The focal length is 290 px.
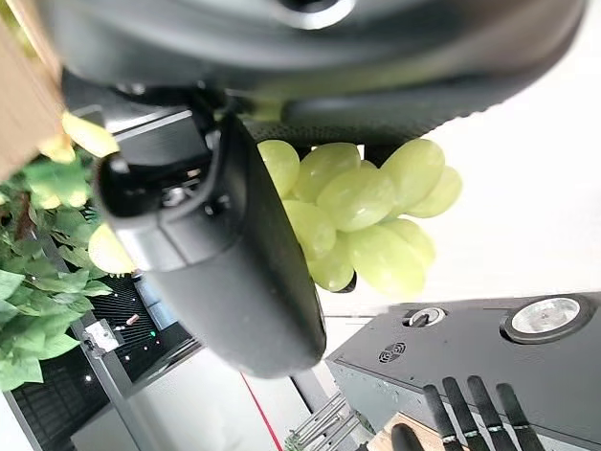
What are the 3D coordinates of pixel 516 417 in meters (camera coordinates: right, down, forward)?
(0.205, 0.183, 0.266)

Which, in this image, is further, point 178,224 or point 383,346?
point 383,346

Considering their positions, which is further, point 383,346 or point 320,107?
point 383,346

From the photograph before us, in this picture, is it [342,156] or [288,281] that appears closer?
[288,281]

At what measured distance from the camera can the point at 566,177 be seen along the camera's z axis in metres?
0.605

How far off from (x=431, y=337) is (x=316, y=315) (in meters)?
0.982

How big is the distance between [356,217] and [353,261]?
1.6 cm

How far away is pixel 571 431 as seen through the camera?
0.423 metres

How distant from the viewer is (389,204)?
0.335 feet

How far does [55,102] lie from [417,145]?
0.688 ft

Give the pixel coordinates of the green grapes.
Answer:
(362,212)

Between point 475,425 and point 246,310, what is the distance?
1.082 ft

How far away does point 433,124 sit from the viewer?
0.083 m

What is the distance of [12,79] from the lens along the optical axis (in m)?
0.152

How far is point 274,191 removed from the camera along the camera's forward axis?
0.228 ft

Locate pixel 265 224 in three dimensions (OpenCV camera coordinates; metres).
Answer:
(-0.008, 0.000, 0.062)

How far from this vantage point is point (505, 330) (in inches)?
28.87

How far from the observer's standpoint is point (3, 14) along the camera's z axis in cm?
14.7
